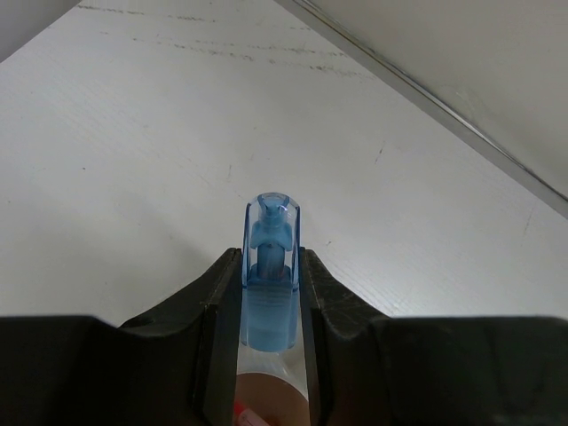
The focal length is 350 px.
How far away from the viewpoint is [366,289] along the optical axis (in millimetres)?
276

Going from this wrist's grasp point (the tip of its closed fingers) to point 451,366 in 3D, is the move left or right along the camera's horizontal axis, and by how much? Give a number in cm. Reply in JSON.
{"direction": "right", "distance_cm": 2.1}

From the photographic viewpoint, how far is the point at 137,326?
68mm

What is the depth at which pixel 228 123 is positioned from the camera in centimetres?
29.5

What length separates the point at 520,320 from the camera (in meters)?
0.03

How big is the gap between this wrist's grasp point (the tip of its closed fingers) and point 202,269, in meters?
0.13

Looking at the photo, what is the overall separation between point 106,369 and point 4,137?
0.31 m

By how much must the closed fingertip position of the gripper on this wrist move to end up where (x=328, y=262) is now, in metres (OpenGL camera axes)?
(0.040, -0.019, -0.128)

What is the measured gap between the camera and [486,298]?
0.942 ft

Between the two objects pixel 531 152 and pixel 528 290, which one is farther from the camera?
pixel 531 152

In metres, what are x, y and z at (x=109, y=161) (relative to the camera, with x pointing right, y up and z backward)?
(-0.141, 0.045, -0.275)

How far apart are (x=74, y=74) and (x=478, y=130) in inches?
14.55

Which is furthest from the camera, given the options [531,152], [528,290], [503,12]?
[531,152]

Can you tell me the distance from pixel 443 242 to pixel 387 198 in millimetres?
60

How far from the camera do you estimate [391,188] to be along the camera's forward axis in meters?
0.30

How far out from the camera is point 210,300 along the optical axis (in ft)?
0.29

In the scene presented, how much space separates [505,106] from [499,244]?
0.402 feet

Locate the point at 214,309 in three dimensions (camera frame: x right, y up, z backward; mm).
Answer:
(-17, -22, -84)

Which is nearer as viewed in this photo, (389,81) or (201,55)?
(201,55)

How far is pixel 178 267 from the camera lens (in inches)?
10.31

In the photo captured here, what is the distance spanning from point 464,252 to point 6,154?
0.38 metres

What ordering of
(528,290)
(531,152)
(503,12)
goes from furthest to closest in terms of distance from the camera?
(531,152), (528,290), (503,12)

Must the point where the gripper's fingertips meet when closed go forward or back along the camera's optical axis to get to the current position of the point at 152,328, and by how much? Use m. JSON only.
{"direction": "back", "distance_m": 0.083}

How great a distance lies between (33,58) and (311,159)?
24.8 cm

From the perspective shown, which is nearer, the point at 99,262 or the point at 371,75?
the point at 99,262

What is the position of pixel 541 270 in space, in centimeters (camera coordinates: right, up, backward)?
(22.3, -4.6, -30.0)

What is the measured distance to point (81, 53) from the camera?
294 millimetres
